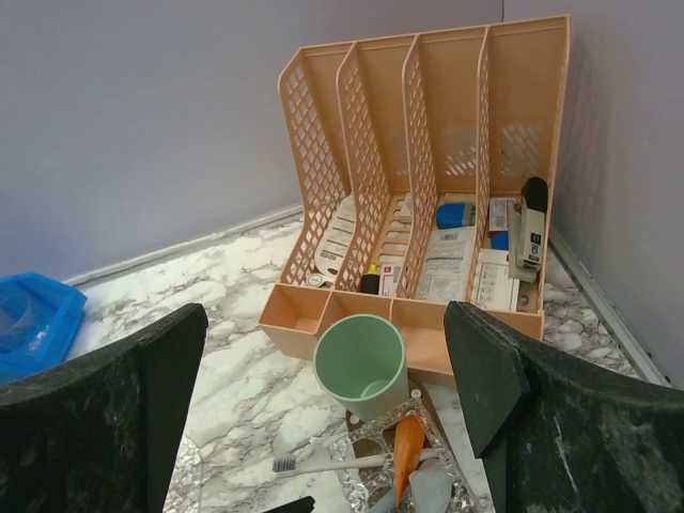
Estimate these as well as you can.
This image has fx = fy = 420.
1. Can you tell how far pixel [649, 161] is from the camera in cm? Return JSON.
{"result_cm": 41.2}
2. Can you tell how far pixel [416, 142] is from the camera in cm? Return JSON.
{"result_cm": 53.1}
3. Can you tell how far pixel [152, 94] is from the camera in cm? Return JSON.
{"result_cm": 59.8}
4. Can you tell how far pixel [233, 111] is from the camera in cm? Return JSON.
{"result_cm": 64.0}
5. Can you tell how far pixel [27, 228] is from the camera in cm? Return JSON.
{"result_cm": 72.6}
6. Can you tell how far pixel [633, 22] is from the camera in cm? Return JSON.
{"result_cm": 37.7}
